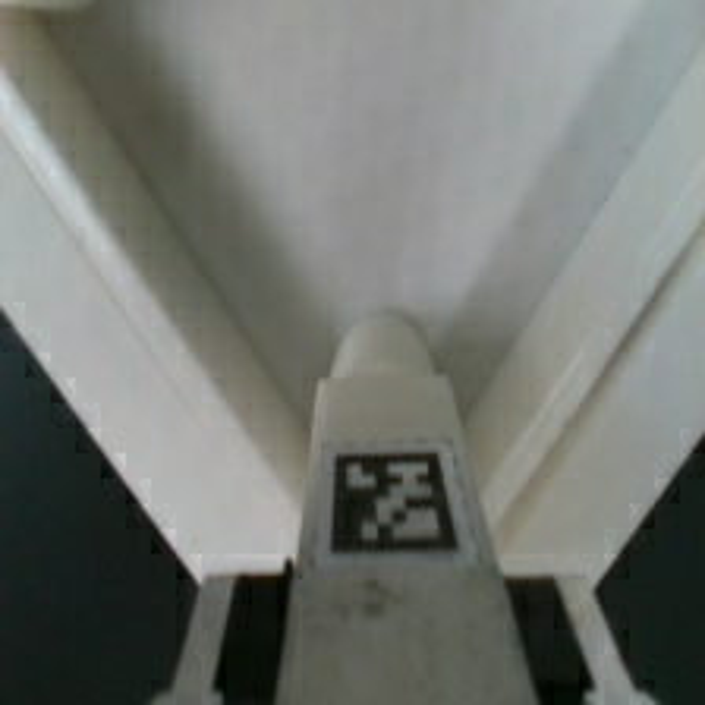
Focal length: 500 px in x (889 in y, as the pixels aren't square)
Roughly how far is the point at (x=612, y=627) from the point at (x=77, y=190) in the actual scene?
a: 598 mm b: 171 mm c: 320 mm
b: 171 mm

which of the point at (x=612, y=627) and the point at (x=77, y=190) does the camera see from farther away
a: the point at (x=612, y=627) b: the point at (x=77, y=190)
a: the point at (x=612, y=627)

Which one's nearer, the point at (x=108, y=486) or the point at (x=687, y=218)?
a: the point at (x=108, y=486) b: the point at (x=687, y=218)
b: the point at (x=687, y=218)

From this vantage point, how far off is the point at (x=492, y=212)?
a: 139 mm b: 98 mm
a: 139 mm

